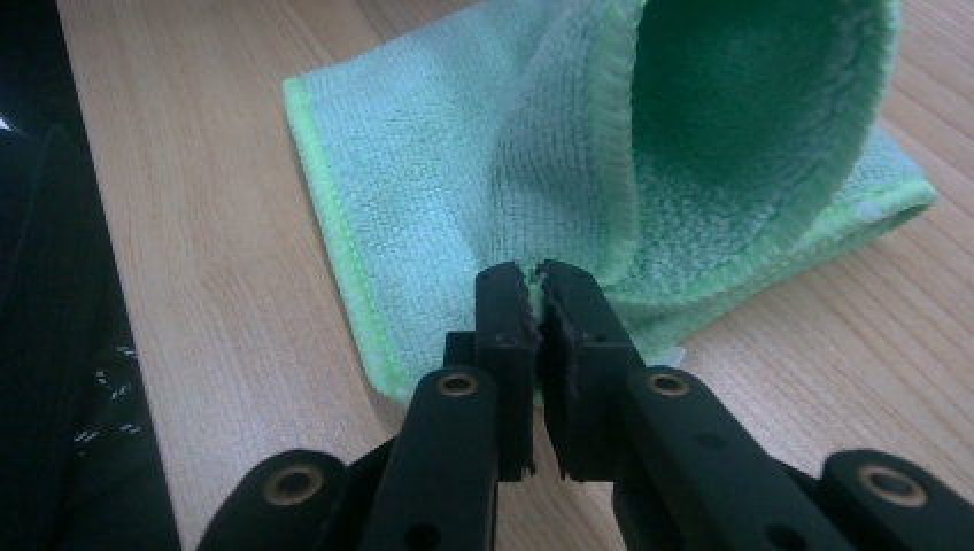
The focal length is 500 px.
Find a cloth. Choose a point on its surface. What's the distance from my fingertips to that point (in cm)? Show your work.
Where the fingertips would meet: at (525, 313), depth ≈ 11.2 cm
Cloth: at (729, 134), depth ≈ 10.2 cm
Forward = object depth - fingertip depth = 10.2 - 11.2 = -1.0 cm
Right of the fingertips ≈ 4.1 cm
Down from the fingertips ≈ -3.7 cm
Straight-line distance = sqrt(forward^2 + right^2 + down^2) = sqrt((-1.0)^2 + 4.1^2 + (-3.7)^2) = 5.6 cm
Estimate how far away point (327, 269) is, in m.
0.140
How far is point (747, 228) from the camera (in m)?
0.095
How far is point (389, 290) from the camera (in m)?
0.119
